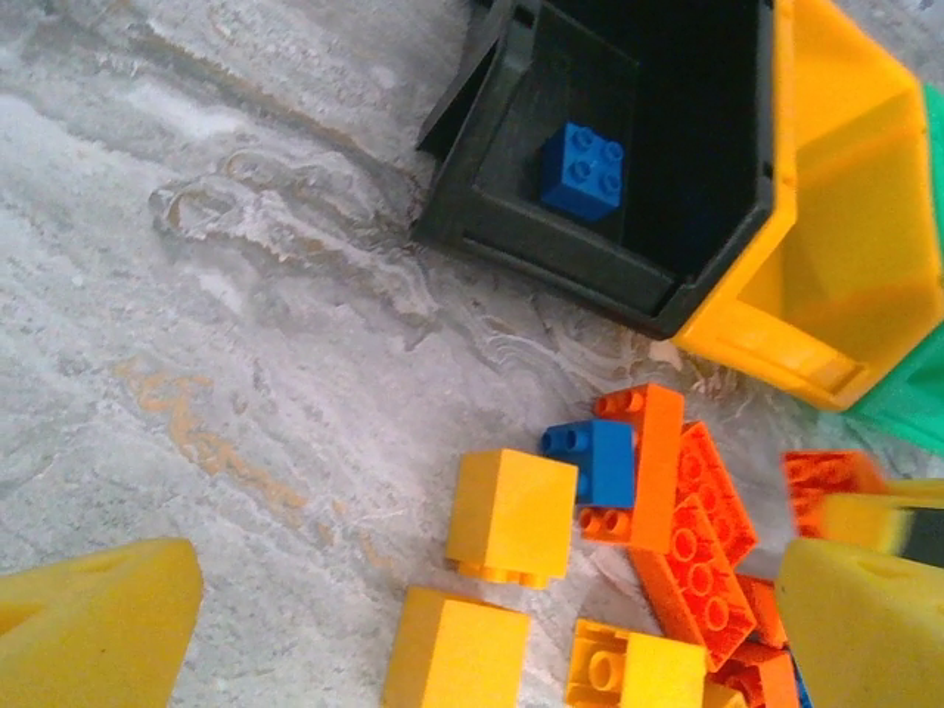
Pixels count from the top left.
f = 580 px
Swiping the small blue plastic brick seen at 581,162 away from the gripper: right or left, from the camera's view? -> right
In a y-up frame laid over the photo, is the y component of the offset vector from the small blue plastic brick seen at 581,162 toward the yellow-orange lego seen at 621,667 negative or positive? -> negative
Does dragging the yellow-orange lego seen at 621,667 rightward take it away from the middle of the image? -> yes
